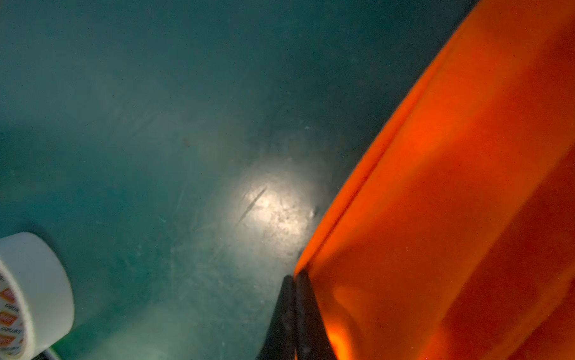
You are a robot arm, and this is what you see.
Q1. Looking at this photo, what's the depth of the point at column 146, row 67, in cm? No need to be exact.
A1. 11 cm

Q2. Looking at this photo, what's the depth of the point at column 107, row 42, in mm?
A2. 115 mm

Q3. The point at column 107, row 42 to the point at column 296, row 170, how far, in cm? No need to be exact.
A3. 13 cm

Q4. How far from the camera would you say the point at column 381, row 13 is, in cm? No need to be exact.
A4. 7 cm

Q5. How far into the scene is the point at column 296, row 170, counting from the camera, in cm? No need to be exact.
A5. 9 cm

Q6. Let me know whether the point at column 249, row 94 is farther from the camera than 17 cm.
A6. No

